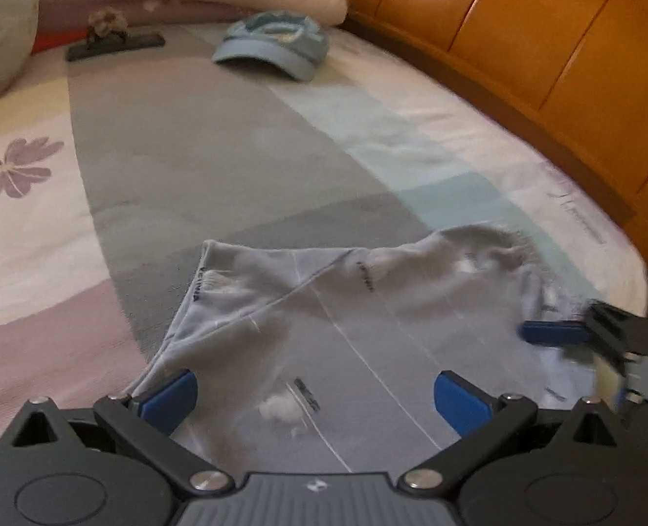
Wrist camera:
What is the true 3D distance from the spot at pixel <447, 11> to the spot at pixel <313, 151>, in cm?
67.4 cm.
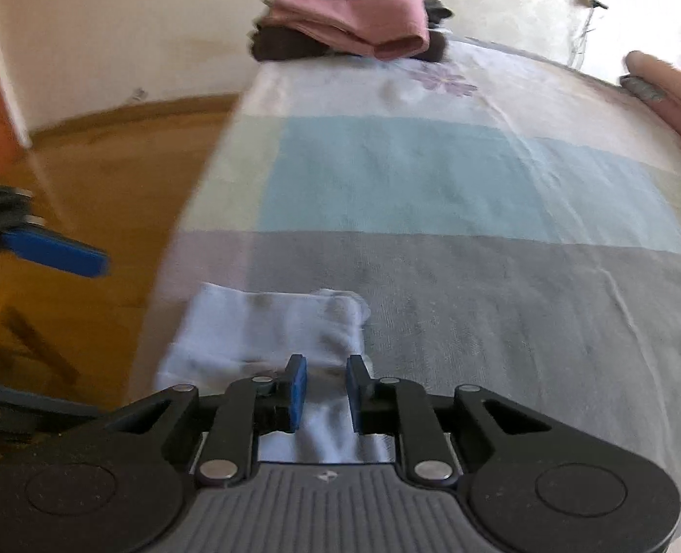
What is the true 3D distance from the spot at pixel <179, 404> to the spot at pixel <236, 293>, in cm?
11.3 cm.
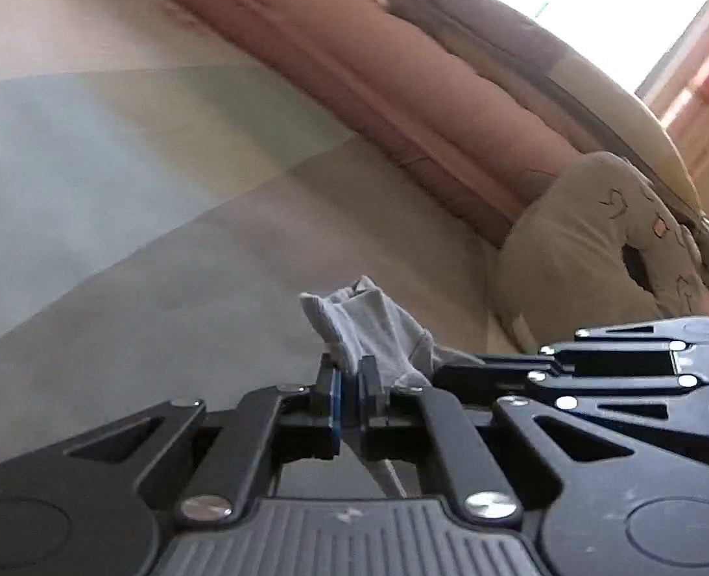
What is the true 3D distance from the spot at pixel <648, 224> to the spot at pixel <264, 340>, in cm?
52.4 cm.
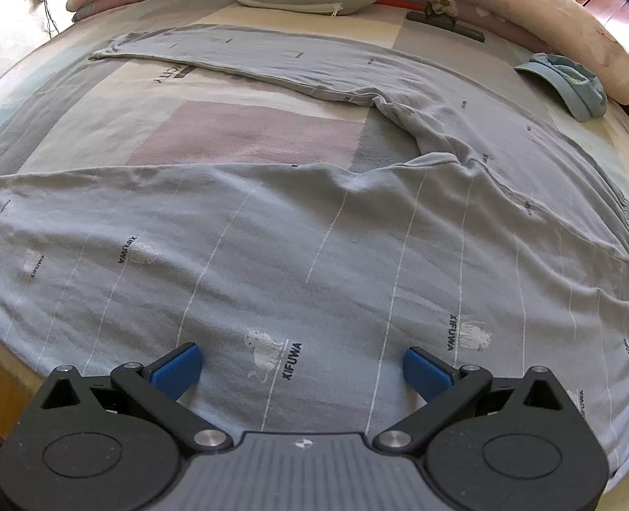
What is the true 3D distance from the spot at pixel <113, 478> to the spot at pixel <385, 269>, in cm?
15.5 cm.
